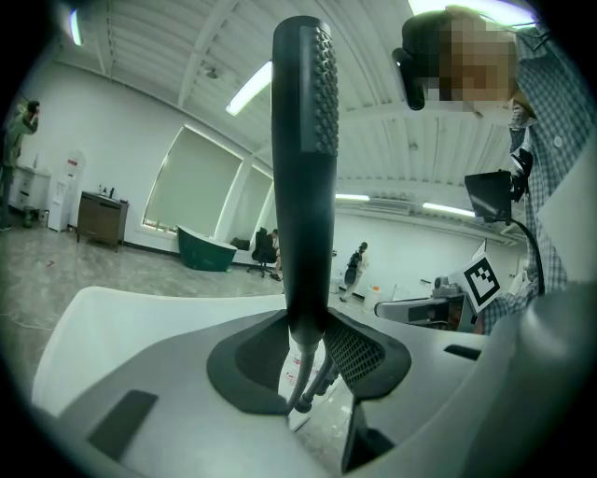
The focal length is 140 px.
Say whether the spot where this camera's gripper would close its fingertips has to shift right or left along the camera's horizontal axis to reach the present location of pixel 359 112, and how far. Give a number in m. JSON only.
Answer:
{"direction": "right", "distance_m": 0.749}

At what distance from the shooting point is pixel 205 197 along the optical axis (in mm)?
2712

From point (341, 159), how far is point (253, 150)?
6.666 ft

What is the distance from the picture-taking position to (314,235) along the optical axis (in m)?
0.08

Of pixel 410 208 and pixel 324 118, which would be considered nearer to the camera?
pixel 324 118

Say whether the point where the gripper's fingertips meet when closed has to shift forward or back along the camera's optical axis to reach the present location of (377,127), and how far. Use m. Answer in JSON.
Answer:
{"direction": "forward", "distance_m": 1.490}

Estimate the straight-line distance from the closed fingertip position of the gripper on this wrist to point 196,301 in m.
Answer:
0.81

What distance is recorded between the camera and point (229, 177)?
299.9 cm

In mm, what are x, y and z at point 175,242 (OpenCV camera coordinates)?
(-2541, 94, 2301)

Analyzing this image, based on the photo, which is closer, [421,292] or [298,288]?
[298,288]

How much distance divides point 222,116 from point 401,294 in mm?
5858

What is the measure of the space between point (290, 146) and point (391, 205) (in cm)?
399.9

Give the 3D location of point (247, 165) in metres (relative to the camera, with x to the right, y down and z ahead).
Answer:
(-1.368, -1.828, 3.232)

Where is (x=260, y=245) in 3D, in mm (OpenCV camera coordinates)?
(-991, 181, 3345)

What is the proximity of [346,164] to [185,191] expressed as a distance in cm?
344.6

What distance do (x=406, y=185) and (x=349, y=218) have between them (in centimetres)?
228.0

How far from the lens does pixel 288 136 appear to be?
0.07 m

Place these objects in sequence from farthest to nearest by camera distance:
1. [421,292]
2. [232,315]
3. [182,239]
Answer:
[421,292] → [182,239] → [232,315]

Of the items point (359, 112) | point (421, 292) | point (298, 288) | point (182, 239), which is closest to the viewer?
point (298, 288)

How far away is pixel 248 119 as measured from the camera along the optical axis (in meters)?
2.13

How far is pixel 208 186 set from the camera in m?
2.70

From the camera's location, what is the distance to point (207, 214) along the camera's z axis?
283.2cm

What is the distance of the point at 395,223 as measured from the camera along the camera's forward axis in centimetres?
362.9

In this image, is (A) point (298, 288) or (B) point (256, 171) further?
(B) point (256, 171)

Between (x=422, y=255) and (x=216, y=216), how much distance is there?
17.240ft

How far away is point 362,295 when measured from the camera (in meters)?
3.85

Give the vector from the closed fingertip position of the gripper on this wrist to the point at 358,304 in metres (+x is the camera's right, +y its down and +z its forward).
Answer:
(1.460, 1.680, 3.185)
